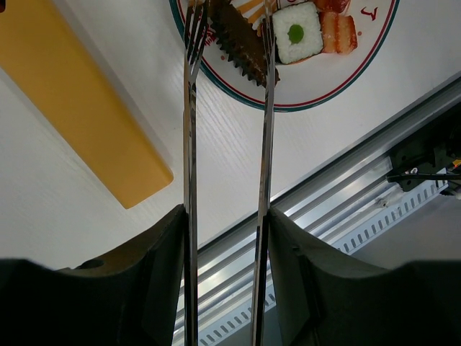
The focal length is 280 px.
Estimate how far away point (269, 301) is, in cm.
37.6
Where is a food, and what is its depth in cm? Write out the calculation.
Pixel: (297, 23)
Endpoints: (275, 37), (320, 27)
Size in pixels = sqrt((320 - 275)**2 + (37 - 27)**2) = 46 px
Real size ~ 3.9 cm
Distance = focal length * real size / size in pixels = 280 * 3.9 / 46 = 23.7 cm
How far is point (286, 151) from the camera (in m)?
0.295
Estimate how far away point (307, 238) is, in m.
0.098
